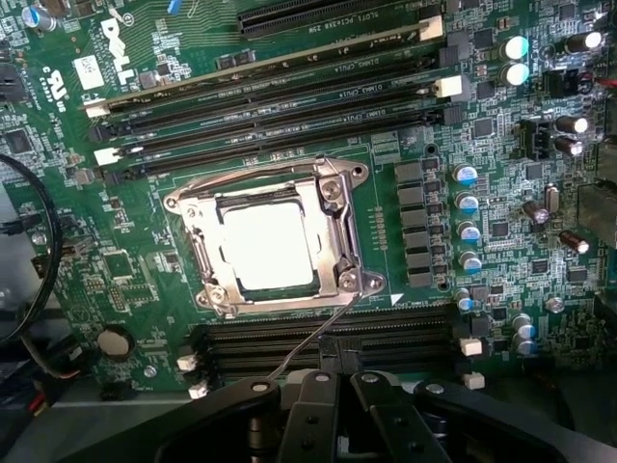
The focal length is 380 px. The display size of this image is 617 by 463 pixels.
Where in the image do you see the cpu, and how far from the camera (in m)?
(267, 246), 0.185 m

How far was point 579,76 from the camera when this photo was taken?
129mm

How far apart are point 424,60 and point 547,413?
16.6 cm

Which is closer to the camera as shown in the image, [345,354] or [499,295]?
[345,354]

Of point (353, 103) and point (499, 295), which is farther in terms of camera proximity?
point (499, 295)

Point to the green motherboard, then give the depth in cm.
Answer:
[126,261], 21.2 cm

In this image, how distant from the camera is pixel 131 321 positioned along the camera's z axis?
228mm

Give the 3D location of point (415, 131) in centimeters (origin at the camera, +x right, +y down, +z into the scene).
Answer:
(4.6, -4.5, 16.3)

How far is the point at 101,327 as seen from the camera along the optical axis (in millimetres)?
234

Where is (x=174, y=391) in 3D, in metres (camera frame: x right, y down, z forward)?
(-0.086, 0.100, 0.242)

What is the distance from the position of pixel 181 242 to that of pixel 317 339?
0.089 meters

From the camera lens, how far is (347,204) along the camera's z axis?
0.174 m

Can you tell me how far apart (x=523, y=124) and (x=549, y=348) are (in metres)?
0.114

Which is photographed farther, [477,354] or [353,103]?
[477,354]

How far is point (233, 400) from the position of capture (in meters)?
0.094

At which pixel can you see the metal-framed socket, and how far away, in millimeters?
[342,232], 177 millimeters

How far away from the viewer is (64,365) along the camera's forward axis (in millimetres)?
221

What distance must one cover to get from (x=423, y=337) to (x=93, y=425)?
20.3 cm

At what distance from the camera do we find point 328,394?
0.097 metres

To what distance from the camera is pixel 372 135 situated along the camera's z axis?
166 mm
